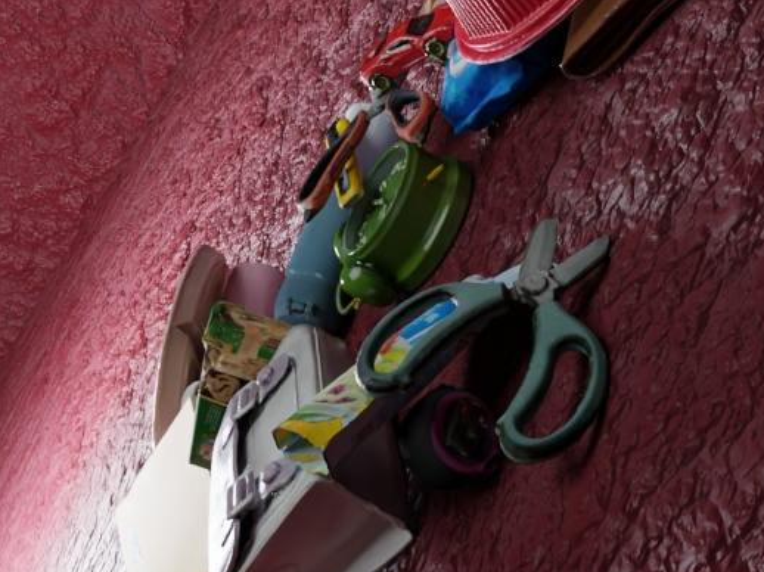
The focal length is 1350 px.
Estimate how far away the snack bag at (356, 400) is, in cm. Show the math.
Opposite edges: (299, 467), (517, 266)
True size across the line of sight ≈ 18.4 cm
Apparent size = √((517 − 299)² + (467 − 266)²) = 297 px
Distance = focal length × true size ÷ apparent size = 1350 × 18.4 ÷ 297 = 83.6 cm
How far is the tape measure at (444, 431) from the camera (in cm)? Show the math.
Opposite edges: (444, 384), (444, 490)
True size across the line of sight ≈ 6.2 cm
Apparent size = 490 − 384 = 106 px
Distance = focal length × true size ÷ apparent size = 1350 × 6.2 ÷ 106 = 79.0 cm
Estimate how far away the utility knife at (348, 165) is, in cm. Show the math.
Opposite edges: (361, 110), (354, 202)
True size across the line of sight ≈ 7.8 cm
Apparent size = √((361 − 354)² + (202 − 110)²) = 92 px
Distance = focal length × true size ÷ apparent size = 1350 × 7.8 ÷ 92 = 114.5 cm
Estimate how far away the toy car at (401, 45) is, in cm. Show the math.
Opposite edges: (359, 71), (455, 24)
True size across the line of sight ≈ 8.6 cm
Apparent size = √((455 − 359)² + (71 − 24)²) = 107 px
Distance = focal length × true size ÷ apparent size = 1350 × 8.6 ÷ 107 = 108.5 cm
